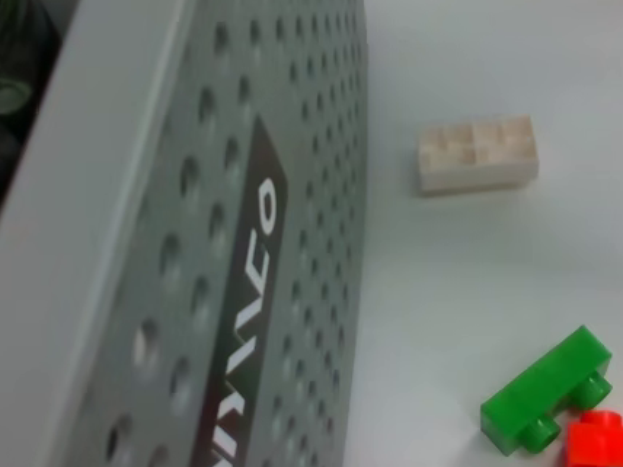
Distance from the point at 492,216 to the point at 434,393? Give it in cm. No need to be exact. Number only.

5

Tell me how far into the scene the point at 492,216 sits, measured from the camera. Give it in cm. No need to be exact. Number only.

24

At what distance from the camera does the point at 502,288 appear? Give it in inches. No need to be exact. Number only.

9

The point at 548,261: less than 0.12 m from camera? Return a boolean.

false

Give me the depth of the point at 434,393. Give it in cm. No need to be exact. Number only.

22

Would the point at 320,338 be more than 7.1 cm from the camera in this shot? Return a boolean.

true

